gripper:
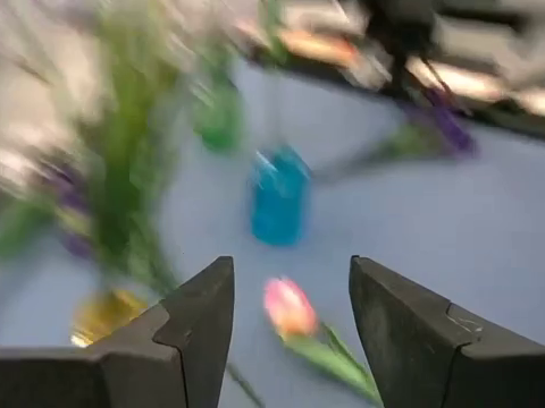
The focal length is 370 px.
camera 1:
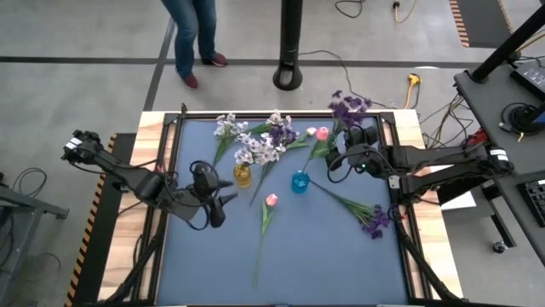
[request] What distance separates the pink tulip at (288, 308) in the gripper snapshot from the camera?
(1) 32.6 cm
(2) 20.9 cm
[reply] 1
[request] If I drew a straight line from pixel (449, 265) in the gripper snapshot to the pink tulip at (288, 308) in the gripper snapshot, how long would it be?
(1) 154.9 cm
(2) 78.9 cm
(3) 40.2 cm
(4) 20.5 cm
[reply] 4
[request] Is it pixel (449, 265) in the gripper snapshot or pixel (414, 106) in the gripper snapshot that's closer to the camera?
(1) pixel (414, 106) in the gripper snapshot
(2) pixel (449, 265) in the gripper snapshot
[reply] 2
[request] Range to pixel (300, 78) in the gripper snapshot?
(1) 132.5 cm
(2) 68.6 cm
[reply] 2
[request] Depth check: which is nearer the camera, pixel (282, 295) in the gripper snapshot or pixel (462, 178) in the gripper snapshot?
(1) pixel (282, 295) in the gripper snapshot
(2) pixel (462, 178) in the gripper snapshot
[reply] 1
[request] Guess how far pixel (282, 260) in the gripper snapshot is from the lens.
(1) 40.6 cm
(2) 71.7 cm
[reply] 1
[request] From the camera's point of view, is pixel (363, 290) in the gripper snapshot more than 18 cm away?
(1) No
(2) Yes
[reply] 1
